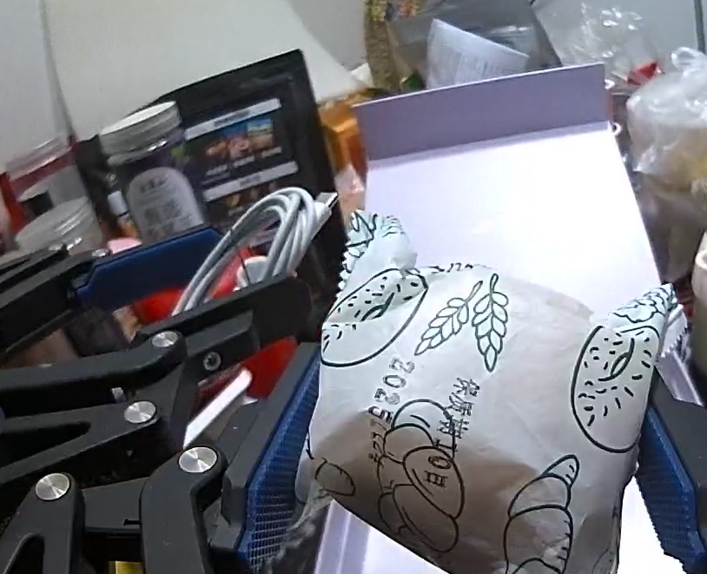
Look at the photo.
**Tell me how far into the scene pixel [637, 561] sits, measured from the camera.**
24.7 cm

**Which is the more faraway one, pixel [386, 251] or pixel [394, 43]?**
Pixel [394, 43]

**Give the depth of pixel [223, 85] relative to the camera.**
41.3 cm

